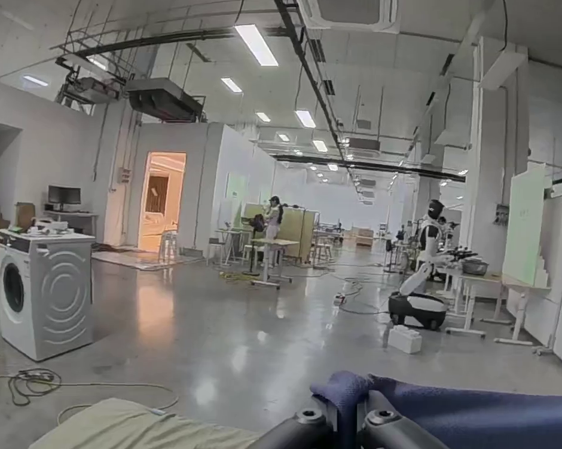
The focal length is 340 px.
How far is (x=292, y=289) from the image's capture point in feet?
17.492

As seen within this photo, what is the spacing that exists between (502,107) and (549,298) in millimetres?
3757

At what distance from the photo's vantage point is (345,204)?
277.20 inches

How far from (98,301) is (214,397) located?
235.1 cm

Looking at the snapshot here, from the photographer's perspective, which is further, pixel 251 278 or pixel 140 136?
pixel 140 136

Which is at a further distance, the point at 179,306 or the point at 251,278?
the point at 251,278

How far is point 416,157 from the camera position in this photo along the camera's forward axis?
22.488 ft

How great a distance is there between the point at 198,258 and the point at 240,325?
3.482 m

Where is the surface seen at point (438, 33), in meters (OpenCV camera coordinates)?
(2.741, -3.628, 5.230)

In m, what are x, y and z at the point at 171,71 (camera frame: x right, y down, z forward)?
(-2.414, -3.205, 6.642)

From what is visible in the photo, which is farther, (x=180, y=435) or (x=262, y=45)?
(x=262, y=45)

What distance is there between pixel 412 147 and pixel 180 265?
5.297m

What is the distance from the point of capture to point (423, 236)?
373.1 cm

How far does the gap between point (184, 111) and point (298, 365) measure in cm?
571.1

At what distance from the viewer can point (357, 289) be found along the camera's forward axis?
17.929ft

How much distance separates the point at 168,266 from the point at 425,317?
176.88 inches

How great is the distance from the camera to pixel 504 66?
3448 mm

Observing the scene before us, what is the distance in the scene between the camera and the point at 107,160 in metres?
6.601

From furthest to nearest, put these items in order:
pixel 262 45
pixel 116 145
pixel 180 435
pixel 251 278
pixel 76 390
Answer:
pixel 116 145, pixel 251 278, pixel 262 45, pixel 76 390, pixel 180 435

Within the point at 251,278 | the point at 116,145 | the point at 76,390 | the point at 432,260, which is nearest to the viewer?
the point at 76,390

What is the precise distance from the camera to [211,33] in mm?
4567

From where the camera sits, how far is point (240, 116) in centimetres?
735.2

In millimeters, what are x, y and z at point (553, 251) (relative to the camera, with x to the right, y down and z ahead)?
(3005, 263, 2941)
